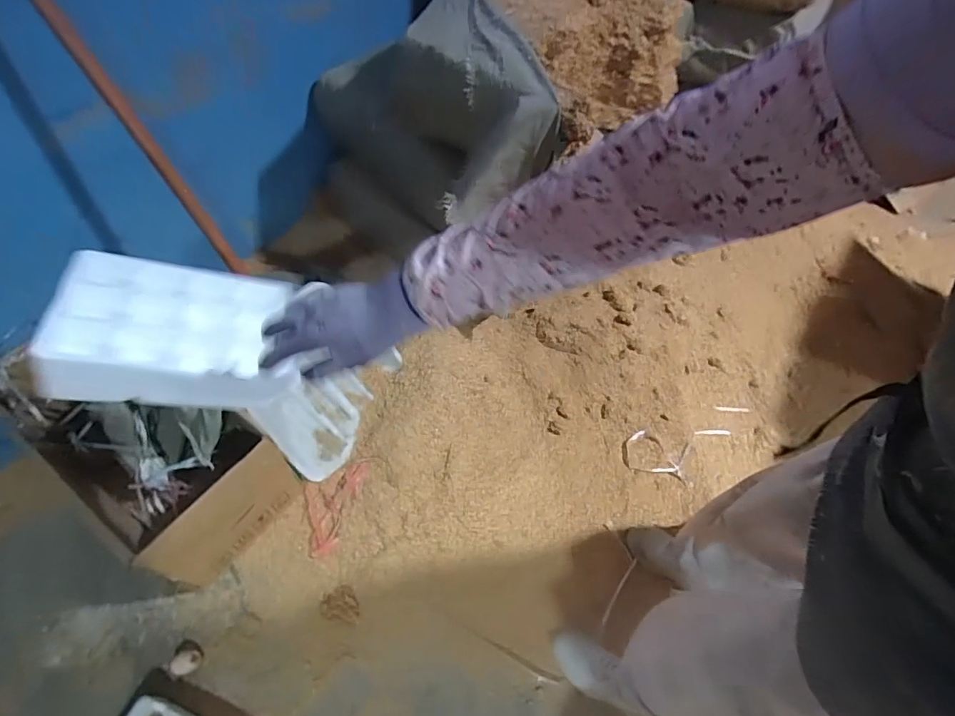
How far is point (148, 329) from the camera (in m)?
0.550
